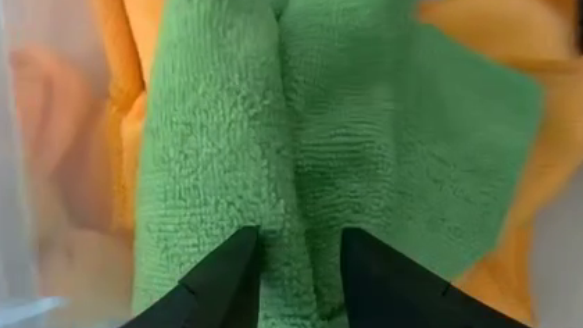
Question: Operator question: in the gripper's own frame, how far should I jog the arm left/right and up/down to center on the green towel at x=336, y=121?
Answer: Right: 1.0cm / up: 2.6cm

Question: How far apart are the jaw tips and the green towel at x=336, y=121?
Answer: Approximately 3.7cm

